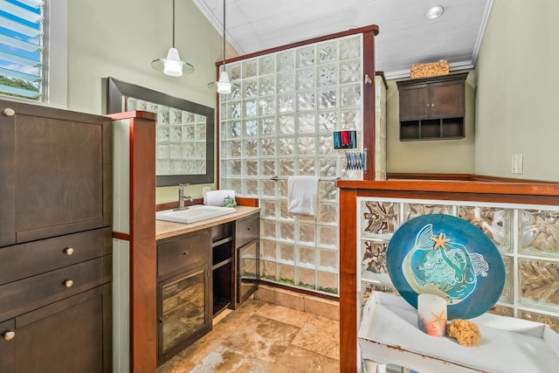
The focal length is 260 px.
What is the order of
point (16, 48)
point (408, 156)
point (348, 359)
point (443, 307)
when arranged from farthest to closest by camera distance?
point (408, 156) → point (16, 48) → point (348, 359) → point (443, 307)

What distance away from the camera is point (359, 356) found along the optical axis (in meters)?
1.02

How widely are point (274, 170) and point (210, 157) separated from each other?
68 cm

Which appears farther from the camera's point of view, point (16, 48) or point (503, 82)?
point (503, 82)

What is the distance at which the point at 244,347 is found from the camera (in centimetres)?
182

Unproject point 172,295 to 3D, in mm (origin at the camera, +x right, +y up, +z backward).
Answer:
(-671, -684, -1634)

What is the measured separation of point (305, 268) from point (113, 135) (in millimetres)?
1788

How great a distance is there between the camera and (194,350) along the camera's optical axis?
178 centimetres

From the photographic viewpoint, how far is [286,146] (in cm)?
239

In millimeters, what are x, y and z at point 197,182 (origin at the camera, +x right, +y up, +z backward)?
(-773, 41, -2469)

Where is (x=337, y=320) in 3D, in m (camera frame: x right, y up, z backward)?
(0.49, -1.13, -2.20)

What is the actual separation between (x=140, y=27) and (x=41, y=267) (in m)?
1.79

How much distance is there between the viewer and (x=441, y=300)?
83 centimetres

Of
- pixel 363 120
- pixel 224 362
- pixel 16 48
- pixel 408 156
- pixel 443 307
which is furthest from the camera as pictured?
pixel 408 156

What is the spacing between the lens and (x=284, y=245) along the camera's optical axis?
2445 millimetres

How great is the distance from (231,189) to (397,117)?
2419 mm

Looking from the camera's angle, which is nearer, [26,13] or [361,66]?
[26,13]

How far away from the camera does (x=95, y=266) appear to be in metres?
1.30

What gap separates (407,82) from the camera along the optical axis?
10.5ft

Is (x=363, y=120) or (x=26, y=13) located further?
(x=363, y=120)

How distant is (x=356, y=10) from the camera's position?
234 cm

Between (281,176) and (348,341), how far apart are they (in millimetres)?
1585

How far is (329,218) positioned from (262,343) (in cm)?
108
